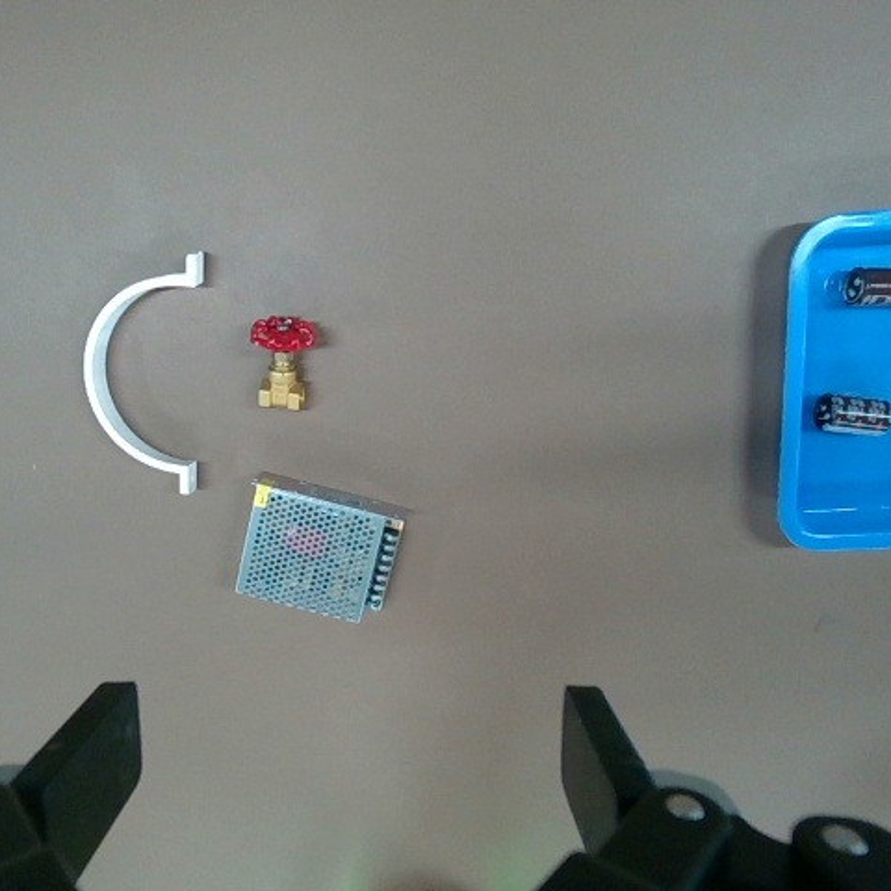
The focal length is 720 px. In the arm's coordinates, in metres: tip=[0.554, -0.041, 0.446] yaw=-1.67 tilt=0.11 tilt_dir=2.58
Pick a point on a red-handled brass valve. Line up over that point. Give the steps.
Red-handled brass valve: at (284, 335)
Where the gripper would land: (409, 429)
Offset right in the image ≈ -0.094 m
Offset up in the image ≈ 0.081 m
Image right, in the arm's axes = (cos(yaw), sin(yaw)) = (cos(-1.67), sin(-1.67)) = (-0.099, -0.995)
Image up, in the arm's axes = (-sin(yaw), cos(yaw)) = (0.995, -0.099)
Move = offset right × image right + offset up × image up = -0.094 × (-0.099, -0.995) + 0.081 × (0.995, -0.099) = (0.090, 0.086) m
Target = tip + move = (0.554, -0.041) + (0.090, 0.086) = (0.644, 0.045) m
Distance to move = √(0.090² + 0.086²) = 0.124 m
Already lined up (within 0.02 m)? 0.124 ≥ 0.02, so no
